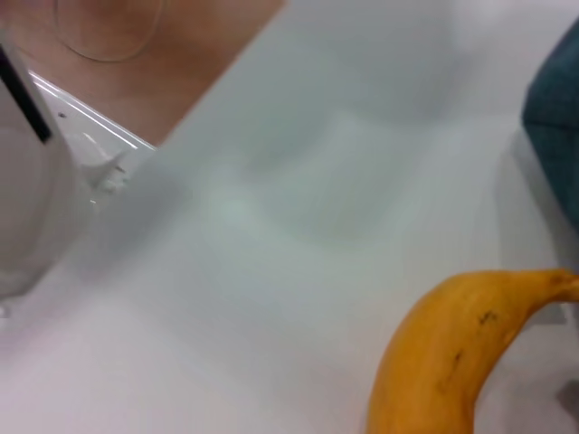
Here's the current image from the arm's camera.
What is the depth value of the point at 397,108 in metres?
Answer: The point at 397,108 sits about 0.272 meters away.
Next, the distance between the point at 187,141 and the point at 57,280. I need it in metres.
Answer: That's roughly 0.081 meters.
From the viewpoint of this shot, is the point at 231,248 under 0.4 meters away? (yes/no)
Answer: yes
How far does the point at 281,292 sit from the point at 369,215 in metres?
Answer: approx 0.054 meters
